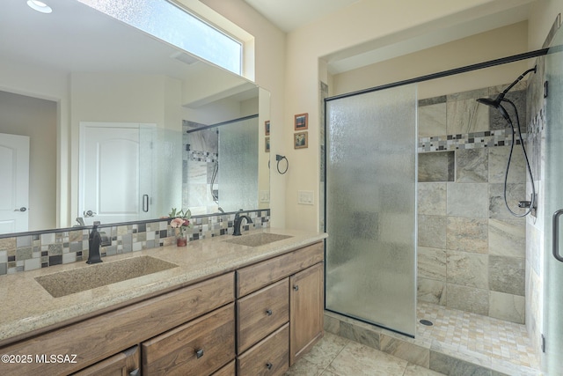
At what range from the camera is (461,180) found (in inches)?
105

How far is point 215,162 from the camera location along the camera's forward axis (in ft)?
6.89

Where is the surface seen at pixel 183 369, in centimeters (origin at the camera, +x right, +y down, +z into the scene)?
(-40, 75, 112)

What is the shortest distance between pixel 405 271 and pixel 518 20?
2.39m

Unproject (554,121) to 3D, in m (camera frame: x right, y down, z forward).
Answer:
(1.46, -0.35, 1.46)

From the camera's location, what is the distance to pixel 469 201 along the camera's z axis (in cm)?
264

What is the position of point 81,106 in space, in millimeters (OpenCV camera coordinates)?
(-1044, -422, 1422)

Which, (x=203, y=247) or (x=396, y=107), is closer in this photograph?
(x=203, y=247)

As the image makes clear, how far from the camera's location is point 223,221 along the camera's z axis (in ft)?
6.96

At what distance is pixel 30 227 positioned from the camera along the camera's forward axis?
1247mm

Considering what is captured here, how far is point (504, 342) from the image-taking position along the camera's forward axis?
207 cm

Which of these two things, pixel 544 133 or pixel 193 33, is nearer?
pixel 544 133

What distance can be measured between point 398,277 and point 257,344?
1.19 meters

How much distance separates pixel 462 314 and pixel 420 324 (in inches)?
21.7

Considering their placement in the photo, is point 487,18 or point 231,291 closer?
point 231,291

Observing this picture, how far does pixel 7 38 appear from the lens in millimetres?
1177

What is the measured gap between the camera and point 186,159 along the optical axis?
6.23 ft

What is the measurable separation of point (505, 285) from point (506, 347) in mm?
657

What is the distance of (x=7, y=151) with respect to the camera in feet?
3.90

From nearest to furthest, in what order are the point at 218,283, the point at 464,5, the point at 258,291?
the point at 218,283 → the point at 258,291 → the point at 464,5

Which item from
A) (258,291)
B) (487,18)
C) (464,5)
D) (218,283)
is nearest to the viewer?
(218,283)

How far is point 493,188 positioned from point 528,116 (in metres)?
0.66

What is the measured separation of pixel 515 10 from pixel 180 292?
3.17m
